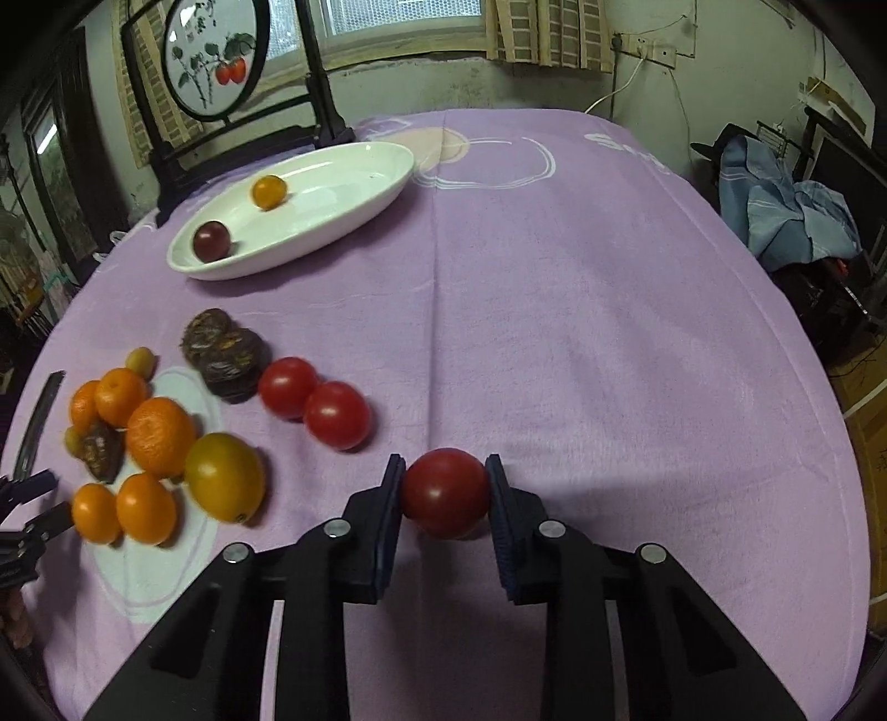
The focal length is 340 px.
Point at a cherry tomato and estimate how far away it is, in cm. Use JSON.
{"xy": [444, 489], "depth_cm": 9.8}
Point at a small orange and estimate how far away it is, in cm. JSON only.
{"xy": [161, 434], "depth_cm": 12.5}
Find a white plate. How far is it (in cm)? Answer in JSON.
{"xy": [340, 186], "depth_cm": 30.7}
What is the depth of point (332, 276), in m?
0.218
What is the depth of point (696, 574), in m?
0.088
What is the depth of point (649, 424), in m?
0.129
